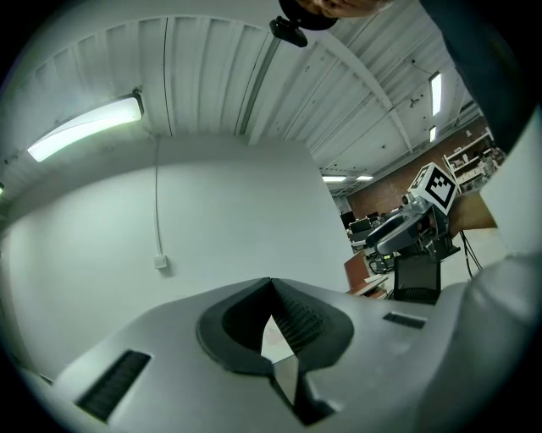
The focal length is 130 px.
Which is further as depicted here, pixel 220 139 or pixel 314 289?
pixel 220 139

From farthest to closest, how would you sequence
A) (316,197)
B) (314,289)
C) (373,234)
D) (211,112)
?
(316,197) → (211,112) → (373,234) → (314,289)

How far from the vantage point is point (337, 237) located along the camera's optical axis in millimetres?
1525

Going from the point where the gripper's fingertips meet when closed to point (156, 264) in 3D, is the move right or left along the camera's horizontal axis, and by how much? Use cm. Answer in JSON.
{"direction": "left", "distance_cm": 79.7}

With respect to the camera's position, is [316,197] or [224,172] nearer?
[224,172]

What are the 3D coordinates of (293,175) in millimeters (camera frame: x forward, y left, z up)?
(1549, -283, 515)

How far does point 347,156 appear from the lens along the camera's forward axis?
2.80m

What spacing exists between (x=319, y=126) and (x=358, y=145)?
1.48 metres

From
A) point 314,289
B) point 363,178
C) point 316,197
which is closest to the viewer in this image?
point 314,289

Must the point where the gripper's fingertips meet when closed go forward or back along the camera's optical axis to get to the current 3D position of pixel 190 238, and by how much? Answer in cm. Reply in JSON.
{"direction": "forward", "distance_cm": 76.0}

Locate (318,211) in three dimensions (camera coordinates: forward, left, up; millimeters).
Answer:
(1529, -595, 66)

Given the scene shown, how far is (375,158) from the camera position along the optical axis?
327.4 cm

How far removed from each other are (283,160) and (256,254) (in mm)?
1215

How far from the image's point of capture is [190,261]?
2.695ft

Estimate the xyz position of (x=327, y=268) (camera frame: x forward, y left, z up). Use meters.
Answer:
(1.299, -0.628, -0.584)

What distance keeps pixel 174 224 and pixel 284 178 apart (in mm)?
1202

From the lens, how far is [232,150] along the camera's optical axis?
129.9 cm

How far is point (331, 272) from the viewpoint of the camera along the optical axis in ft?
4.29

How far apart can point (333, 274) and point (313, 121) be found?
208.4 cm

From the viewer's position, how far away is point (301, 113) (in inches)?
54.93

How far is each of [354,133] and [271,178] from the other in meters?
2.10

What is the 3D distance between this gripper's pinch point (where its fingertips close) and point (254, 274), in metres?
0.98

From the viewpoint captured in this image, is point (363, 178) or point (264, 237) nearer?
point (264, 237)

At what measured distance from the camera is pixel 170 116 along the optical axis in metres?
0.85

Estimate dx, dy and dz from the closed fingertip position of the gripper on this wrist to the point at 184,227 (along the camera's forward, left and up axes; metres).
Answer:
(0.764, 0.677, -0.036)

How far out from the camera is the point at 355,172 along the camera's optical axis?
156.20 inches

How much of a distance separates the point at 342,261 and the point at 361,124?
2.40 m
